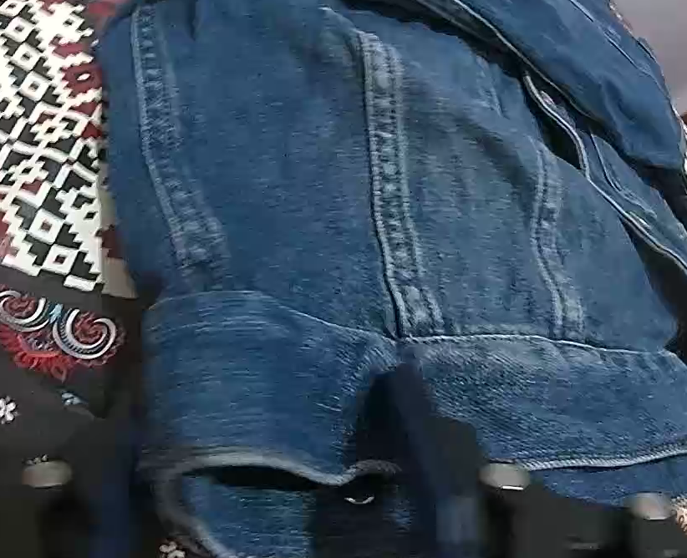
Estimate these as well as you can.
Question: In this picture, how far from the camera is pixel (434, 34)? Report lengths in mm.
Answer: 240 mm from the camera.

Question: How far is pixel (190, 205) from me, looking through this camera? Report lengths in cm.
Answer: Its depth is about 14.3 cm.

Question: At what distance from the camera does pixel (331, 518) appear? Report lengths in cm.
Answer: Its depth is about 10.7 cm.

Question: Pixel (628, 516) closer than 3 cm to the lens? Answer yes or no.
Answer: No

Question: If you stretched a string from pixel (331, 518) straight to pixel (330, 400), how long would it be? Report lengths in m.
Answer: Around 0.028 m, point to point.

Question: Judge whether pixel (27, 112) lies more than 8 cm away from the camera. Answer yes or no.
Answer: Yes

